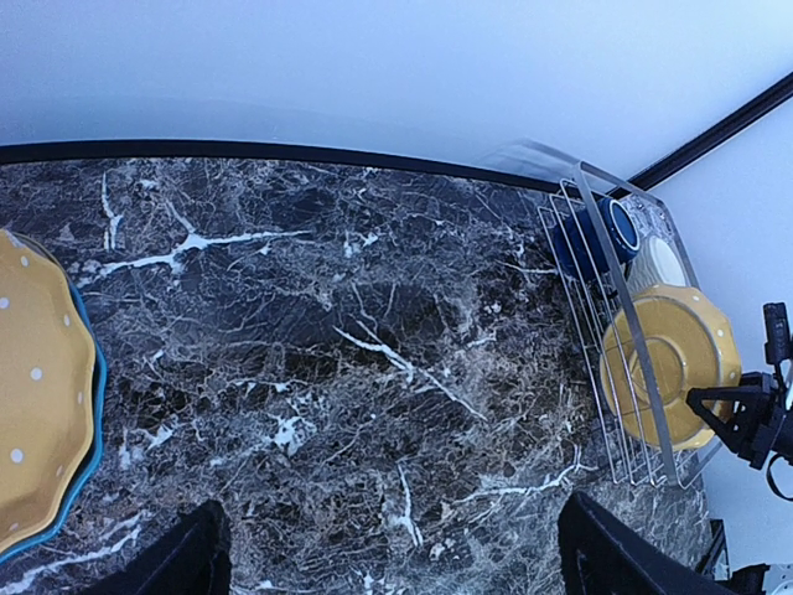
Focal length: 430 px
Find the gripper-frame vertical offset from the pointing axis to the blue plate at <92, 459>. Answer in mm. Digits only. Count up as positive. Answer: -62
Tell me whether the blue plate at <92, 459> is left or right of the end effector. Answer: left
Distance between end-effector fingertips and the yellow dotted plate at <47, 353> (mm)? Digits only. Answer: 218
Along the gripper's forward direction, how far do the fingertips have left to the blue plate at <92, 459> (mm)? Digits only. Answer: 63
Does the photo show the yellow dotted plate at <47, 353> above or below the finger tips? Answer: above
